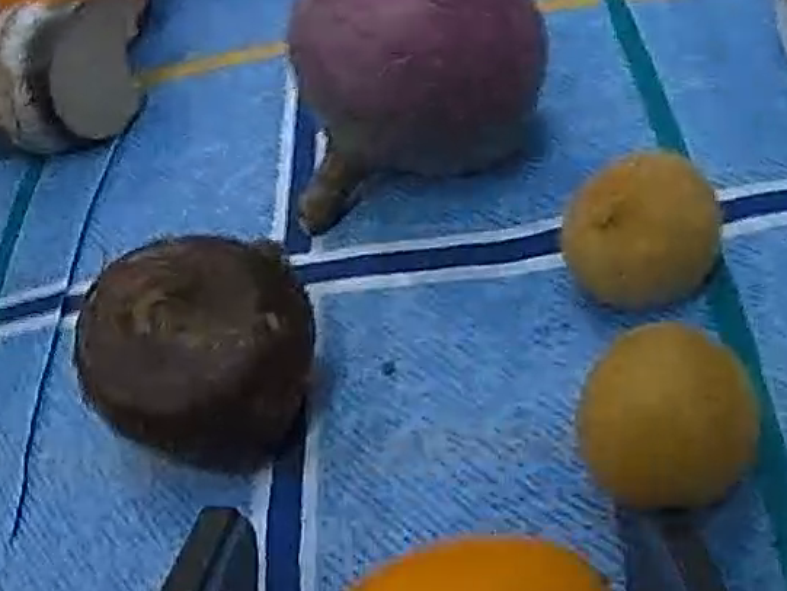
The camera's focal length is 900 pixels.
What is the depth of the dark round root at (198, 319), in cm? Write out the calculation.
Actual span ≈ 3.7 cm
Edges: (176, 459), (212, 236)
Span in the image = √((212 - 176)² + (459 - 236)²) = 226 px
Depth = focal length · actual span / span in the image = 900 · 3.7 / 226 = 14.7 cm
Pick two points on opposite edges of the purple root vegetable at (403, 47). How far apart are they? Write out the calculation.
Actual span ≈ 4.7 cm
Edges: (291, 55), (546, 39)
Span in the image = √((546 - 291)² + (55 - 39)²) = 256 px
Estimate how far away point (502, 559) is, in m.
0.102
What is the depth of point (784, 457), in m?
0.128
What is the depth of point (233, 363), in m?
0.138
